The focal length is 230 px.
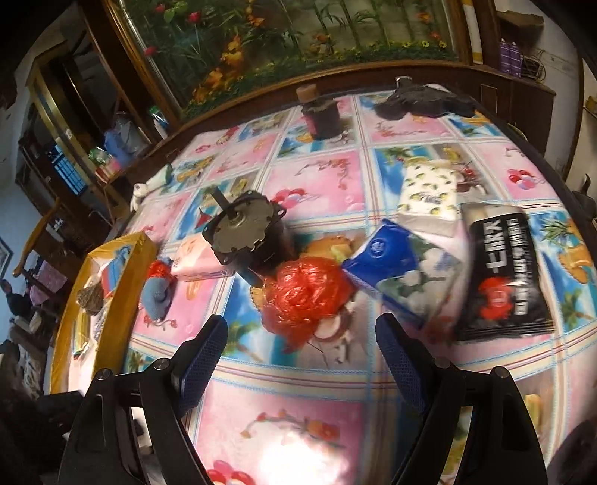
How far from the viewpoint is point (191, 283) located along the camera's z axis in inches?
9.31

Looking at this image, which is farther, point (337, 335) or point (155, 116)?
point (155, 116)

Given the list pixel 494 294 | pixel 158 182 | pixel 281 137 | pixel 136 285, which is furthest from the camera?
pixel 158 182

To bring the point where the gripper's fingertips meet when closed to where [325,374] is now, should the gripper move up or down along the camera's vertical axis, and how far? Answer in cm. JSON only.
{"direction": "down", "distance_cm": 4.4}

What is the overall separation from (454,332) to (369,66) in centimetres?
121.8

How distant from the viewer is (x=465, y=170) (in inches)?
8.12

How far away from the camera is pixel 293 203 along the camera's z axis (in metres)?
0.258

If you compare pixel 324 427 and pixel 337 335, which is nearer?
pixel 324 427

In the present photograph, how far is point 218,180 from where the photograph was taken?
14.58 inches

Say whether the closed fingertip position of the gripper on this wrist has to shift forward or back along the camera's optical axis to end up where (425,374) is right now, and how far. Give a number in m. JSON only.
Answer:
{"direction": "back", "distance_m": 0.066}

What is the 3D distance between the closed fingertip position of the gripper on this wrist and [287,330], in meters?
0.030

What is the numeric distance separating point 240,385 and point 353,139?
343 mm

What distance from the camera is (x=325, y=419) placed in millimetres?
122

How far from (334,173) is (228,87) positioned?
1.238m

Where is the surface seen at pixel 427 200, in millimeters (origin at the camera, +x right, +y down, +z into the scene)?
(105, -47, 169)

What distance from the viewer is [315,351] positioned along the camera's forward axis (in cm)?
15.4

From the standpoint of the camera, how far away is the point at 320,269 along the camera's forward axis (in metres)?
0.153

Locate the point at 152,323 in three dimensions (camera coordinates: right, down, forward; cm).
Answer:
(-17.8, 7.9, 22.1)

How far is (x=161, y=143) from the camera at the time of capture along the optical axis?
120.3cm

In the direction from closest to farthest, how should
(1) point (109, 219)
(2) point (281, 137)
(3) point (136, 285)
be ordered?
(3) point (136, 285)
(2) point (281, 137)
(1) point (109, 219)

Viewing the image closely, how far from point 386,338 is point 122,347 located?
29.3 centimetres

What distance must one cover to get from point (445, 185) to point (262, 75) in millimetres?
1288

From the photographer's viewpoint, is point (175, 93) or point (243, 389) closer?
point (243, 389)

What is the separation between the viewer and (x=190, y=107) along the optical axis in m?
1.129

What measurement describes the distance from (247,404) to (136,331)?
18.6cm

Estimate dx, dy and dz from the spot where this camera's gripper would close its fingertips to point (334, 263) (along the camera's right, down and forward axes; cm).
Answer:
(2.1, -3.1, 3.0)

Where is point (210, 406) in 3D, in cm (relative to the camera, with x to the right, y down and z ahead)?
(-7.4, 12.2, 14.6)
